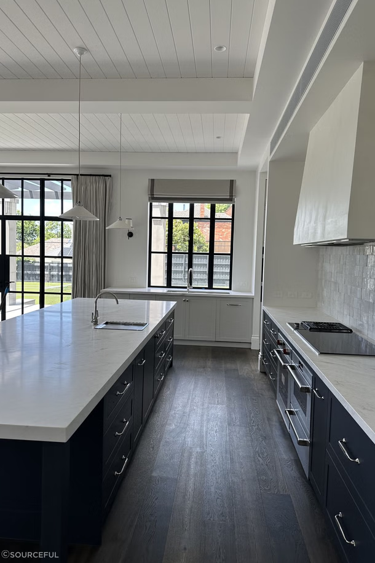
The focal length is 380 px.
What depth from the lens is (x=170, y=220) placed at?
6.63 m

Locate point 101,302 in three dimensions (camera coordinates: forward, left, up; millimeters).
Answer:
(4359, 971, -240)

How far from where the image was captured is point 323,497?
204 cm

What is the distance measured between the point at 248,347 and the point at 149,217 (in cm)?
272

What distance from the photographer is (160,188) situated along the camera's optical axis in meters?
6.39

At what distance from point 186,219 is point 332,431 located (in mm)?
5091

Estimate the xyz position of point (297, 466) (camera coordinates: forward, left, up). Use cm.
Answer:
(266, -76, -128)

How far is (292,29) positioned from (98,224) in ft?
15.3

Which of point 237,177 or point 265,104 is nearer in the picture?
point 265,104

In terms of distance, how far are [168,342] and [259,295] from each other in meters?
2.05

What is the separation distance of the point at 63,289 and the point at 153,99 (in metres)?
4.19

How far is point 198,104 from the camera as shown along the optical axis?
3385mm

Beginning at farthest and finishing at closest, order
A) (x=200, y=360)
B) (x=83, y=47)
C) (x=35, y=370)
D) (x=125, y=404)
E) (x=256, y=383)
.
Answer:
(x=200, y=360) → (x=256, y=383) → (x=83, y=47) → (x=125, y=404) → (x=35, y=370)

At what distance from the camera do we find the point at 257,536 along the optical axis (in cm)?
198

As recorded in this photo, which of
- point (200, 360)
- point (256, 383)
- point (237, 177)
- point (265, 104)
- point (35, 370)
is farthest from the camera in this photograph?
point (237, 177)

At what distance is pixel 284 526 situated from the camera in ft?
6.75

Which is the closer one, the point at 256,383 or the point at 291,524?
the point at 291,524

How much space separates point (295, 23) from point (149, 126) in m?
2.75

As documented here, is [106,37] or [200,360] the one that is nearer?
[106,37]

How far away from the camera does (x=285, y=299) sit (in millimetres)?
4659

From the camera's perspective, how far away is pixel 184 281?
6691 millimetres

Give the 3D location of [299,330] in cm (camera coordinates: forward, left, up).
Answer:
(312, -91, -40)

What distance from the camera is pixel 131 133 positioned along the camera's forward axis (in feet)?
16.2
